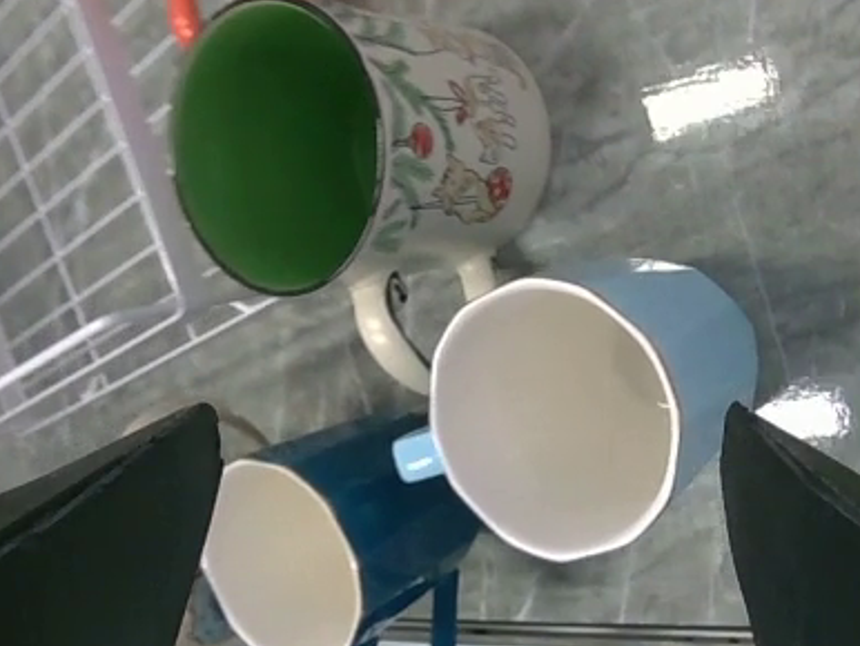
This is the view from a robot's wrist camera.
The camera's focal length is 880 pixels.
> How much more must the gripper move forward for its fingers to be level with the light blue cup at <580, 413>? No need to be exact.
about 3 inches
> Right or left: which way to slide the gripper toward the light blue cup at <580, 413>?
right
